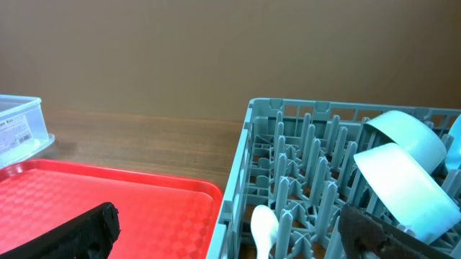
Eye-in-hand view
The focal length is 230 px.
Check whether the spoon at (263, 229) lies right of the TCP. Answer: yes
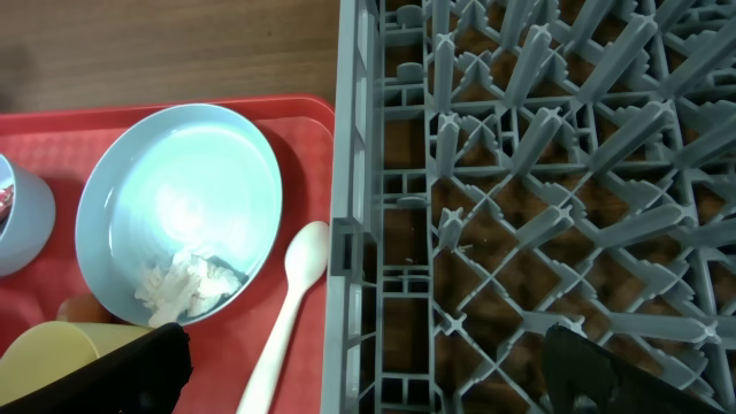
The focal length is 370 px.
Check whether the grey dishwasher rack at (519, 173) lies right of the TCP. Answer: yes
